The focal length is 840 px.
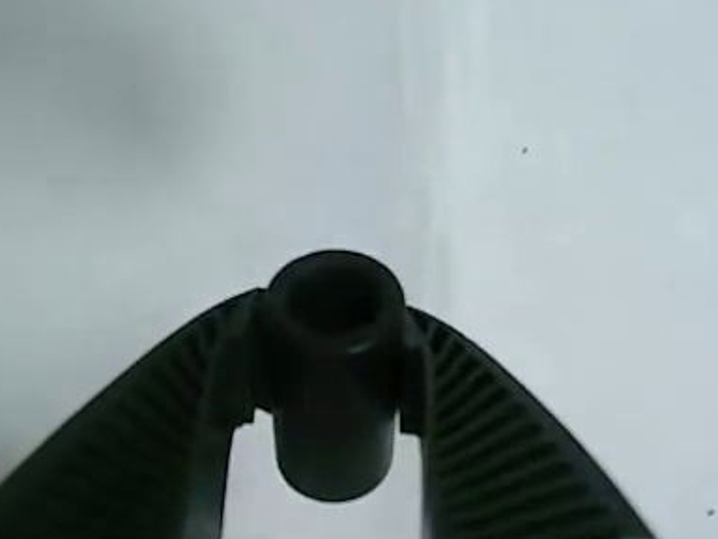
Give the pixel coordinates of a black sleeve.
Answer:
(331, 393)

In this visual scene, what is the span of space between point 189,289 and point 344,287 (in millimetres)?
80

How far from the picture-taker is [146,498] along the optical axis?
92 millimetres

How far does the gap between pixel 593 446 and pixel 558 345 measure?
3.0 cm

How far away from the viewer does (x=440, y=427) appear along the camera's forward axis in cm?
10.5

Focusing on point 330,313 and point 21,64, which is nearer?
point 330,313

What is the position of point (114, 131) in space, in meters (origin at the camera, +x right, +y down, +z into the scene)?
(-0.056, -0.031, 0.191)

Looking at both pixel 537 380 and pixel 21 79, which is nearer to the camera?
pixel 21 79

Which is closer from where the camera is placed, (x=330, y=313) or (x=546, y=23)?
(x=330, y=313)

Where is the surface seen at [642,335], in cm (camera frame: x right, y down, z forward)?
(7.1, 1.6, 21.2)

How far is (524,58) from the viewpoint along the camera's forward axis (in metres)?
0.186

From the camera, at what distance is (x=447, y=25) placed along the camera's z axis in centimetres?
18.3

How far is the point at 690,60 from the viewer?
0.614 feet

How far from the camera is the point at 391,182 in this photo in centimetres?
19.6

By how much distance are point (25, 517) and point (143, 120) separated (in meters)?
0.118

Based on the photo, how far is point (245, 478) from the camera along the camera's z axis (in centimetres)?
22.3

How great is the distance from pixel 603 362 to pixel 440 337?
0.101 metres

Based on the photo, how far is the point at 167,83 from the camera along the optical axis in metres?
0.187
